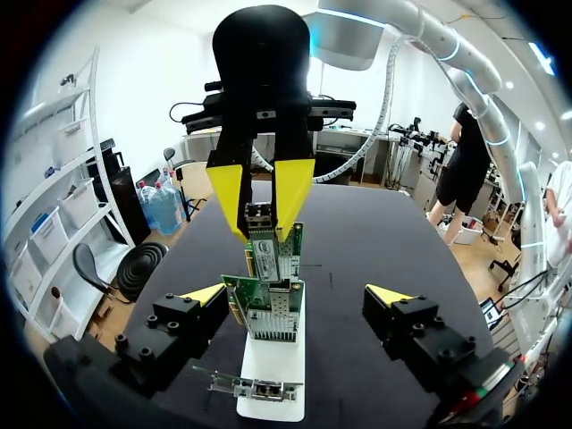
The distance from the camera to the metal network port at 260,217 comes out to 106 mm.
The image puts the spot at pixel 404,234 at a depth of 427 mm.
The z-distance from the camera to the spot at pixel 192,77 is 2026 mm.
Looking through the camera, the spot at pixel 350,334 is about 228 mm away.
Looking through the camera, the spot at pixel 175,313 is about 63 mm away.
Comparing the spot at pixel 373,165 and the spot at pixel 265,247, the smaller distance from the camera belongs to the spot at pixel 265,247.
The spot at pixel 331,222 appears at a camera distance of 464 mm.
